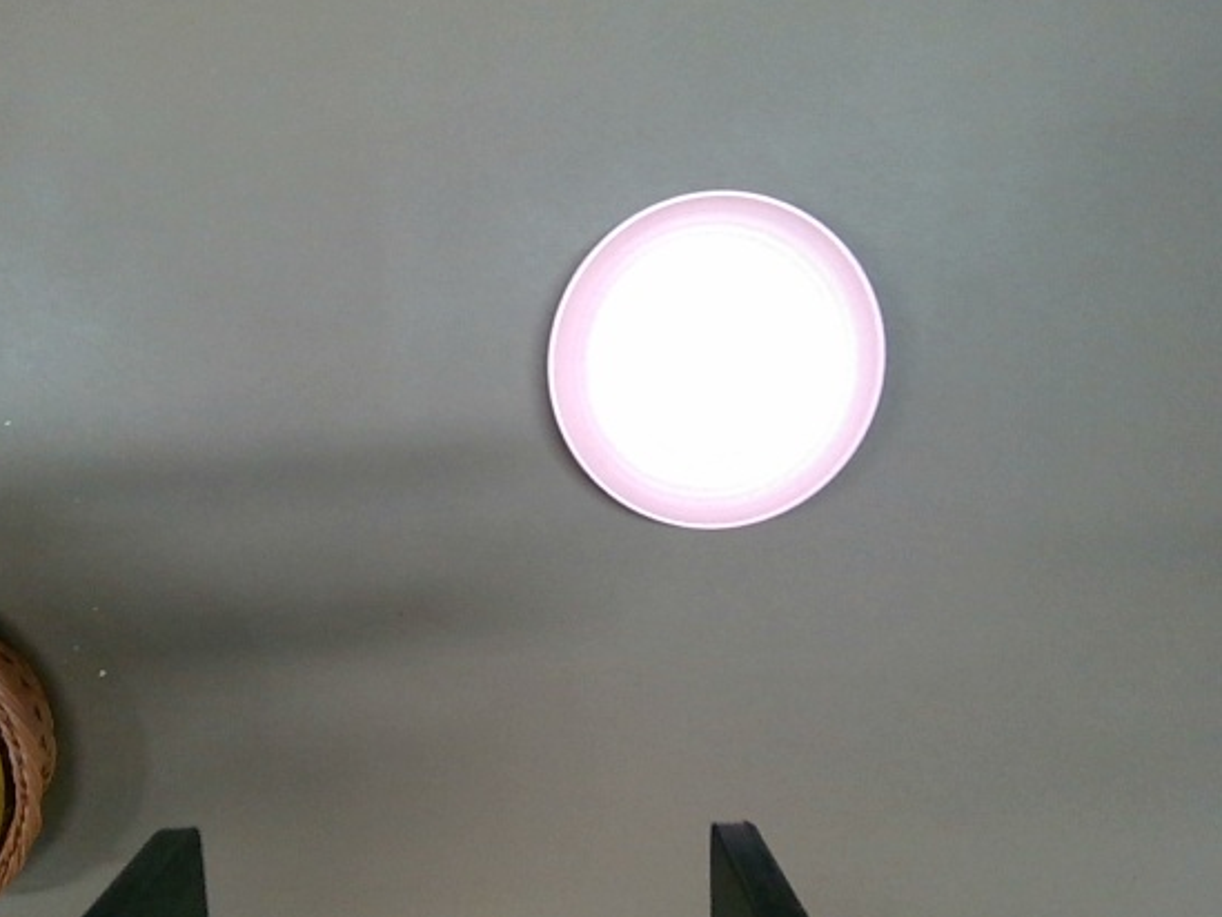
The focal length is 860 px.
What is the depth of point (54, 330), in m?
0.552
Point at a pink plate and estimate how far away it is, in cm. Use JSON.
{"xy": [720, 334], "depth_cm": 52.0}
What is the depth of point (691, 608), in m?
0.564
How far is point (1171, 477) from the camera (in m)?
0.529
